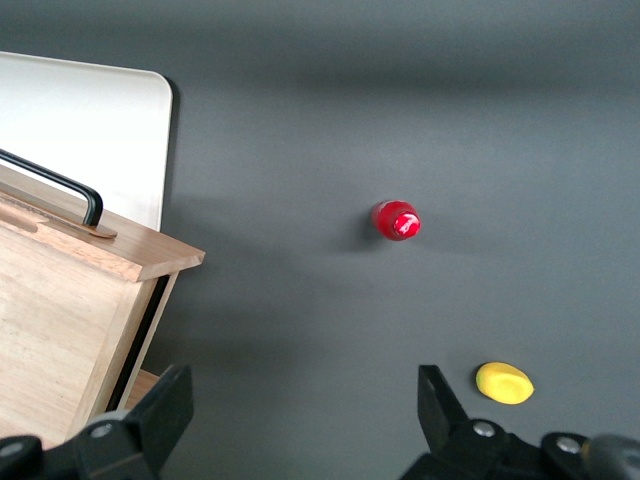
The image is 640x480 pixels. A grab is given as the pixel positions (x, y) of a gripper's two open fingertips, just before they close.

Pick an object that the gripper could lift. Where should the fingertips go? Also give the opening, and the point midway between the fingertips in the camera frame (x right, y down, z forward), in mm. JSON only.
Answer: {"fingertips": [[393, 250], [401, 192]], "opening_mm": 68, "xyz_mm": [84, -22, 445]}

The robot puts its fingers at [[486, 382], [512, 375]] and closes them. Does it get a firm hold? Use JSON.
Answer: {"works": false, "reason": "too_narrow"}

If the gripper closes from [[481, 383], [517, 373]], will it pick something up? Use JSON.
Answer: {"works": false, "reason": "too_narrow"}

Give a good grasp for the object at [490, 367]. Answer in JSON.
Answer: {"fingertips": [[475, 389], [523, 368]]}

